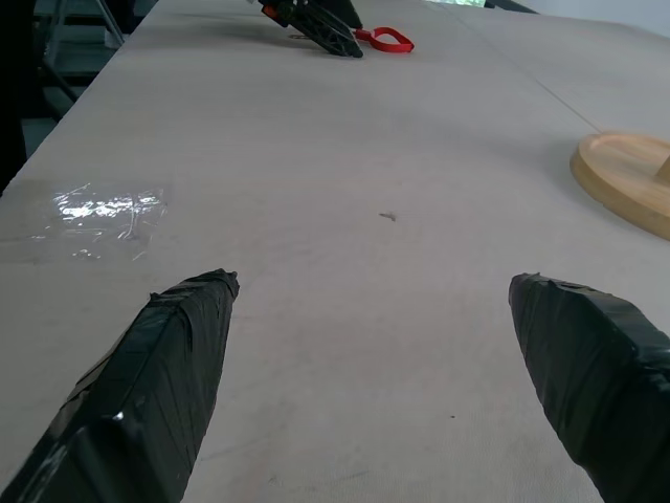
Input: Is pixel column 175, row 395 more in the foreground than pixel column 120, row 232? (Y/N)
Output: Y
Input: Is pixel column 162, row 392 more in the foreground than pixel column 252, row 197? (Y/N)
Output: Y
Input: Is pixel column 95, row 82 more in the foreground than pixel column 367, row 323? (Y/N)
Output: N
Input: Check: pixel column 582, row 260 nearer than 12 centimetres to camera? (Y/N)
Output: N
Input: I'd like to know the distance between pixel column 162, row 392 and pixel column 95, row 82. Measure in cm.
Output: approximately 31.1 centimetres
